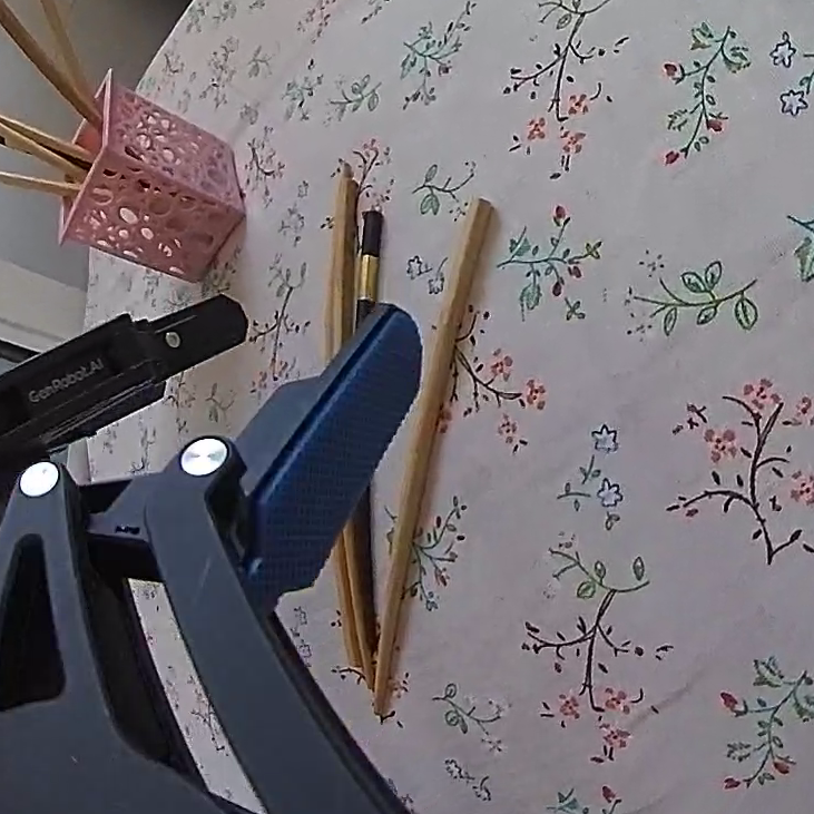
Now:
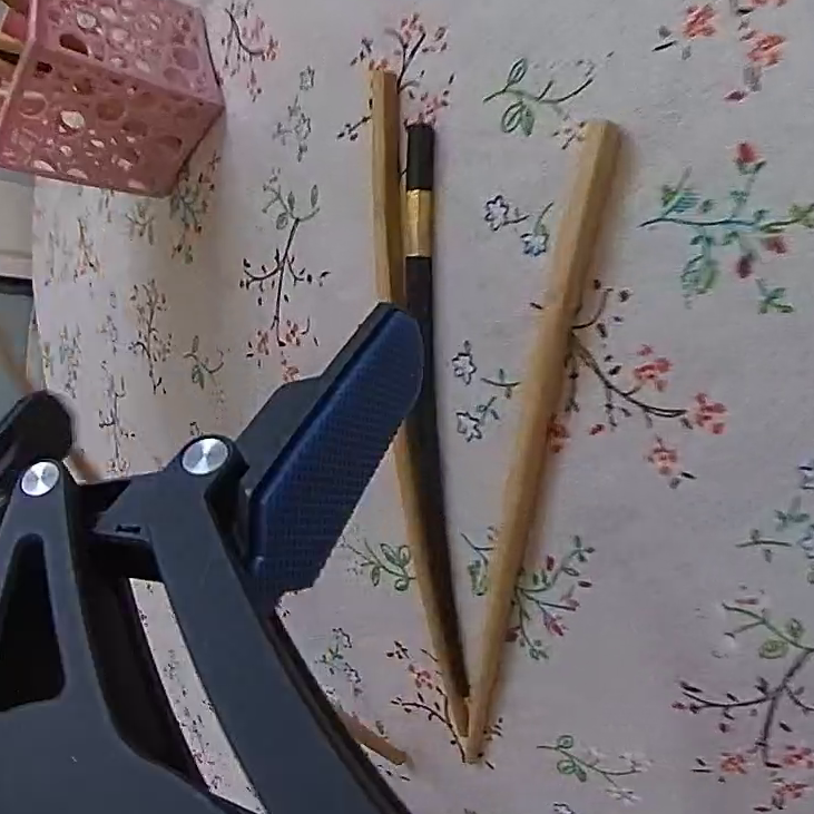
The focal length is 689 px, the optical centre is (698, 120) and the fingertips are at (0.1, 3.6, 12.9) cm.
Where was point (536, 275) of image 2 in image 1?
[435, 306]
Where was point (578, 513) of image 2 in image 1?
[456, 479]
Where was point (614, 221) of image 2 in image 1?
[483, 265]
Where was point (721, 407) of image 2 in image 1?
[542, 389]
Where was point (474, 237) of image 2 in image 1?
[401, 284]
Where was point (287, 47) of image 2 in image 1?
[290, 168]
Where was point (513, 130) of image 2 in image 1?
[427, 212]
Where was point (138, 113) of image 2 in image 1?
[180, 212]
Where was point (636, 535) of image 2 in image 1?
[492, 492]
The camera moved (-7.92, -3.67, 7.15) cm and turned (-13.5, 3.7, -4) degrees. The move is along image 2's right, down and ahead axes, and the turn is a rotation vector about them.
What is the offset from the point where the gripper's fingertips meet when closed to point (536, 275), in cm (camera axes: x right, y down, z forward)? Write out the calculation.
Same point in image 1: (435, 306)
Lens distortion: too large to triangulate
Estimated depth ~ 18.4 cm
Right of the camera ~ -4.5 cm
Down from the camera ~ 4.3 cm
From the fingertips = (right, down, depth) - fingertips = (-4.5, 4.3, 18.4) - (0.1, 3.6, 12.9) = (-4.6, 0.7, 5.5) cm
Between the fingers? no
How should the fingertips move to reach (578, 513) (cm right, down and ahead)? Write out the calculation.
Same point in image 1: (456, 479)
Lens distortion: large, but it mostly cancels out here
With the camera's turn undone = (456, 479) rotated by (13.5, -3.7, 4) degrees = (410, 281)
Parallax in y = 281 - 513 = -232 px
Pixels from centre = 281 - 120 = 161 px
Depth = (focal length * move down - pixels from centre * move ahead) / parallax = (689 * (-3.67) - 161 * 7.15) / (-232) = (-2528.63 - 1151.15) / (-232) = -3679.78 / (-232) = 15.9 cm
Right of the camera ~ -3.2 cm
Down from the camera ~ 10.4 cm
From the fingertips = (right, down, depth) - fingertips = (-3.2, 10.4, 15.9) - (0.1, 3.6, 12.9) = (-3.3, 6.8, 3.0) cm
Between the fingers? no
